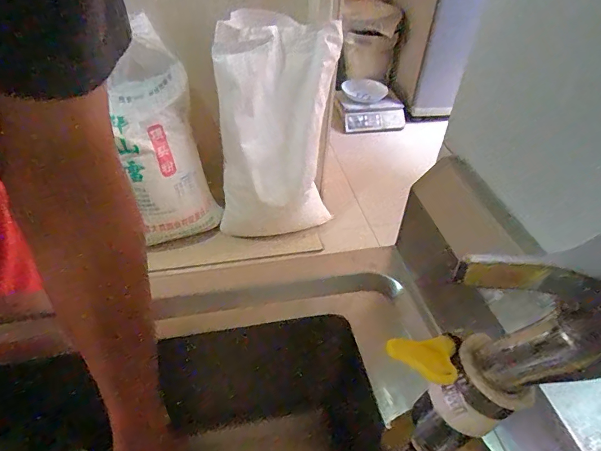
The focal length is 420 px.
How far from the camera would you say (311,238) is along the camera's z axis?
5.324ft

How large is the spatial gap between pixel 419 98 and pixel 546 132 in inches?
78.52

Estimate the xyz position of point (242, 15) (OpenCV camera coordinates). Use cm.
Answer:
(-17.5, -63.6, 126.3)

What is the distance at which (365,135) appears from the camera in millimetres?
2195

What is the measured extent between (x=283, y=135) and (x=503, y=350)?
4.167 ft

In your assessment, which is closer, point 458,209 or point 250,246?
point 458,209

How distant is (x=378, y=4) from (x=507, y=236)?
7.302 ft

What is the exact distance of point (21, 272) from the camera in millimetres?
508

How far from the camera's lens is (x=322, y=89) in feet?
4.379

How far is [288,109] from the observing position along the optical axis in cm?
134.7

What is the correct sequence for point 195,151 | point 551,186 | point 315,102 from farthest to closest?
point 195,151 > point 315,102 > point 551,186

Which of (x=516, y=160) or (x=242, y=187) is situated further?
(x=242, y=187)

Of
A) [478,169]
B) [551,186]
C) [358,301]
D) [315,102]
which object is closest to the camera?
[551,186]

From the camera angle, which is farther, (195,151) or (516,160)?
(195,151)

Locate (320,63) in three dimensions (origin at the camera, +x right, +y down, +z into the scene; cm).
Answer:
(6.3, -50.5, 130.7)

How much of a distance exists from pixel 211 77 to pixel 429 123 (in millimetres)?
1146

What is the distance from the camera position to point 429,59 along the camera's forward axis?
207.5 cm

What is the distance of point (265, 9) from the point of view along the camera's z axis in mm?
1290

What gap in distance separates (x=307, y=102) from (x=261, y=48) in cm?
21.4

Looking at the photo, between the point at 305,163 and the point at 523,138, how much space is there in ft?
3.638

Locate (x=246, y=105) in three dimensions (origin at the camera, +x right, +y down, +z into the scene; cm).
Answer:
(-17.0, -37.8, 131.8)

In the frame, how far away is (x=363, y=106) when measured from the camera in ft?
7.196

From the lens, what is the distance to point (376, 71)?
2273 millimetres
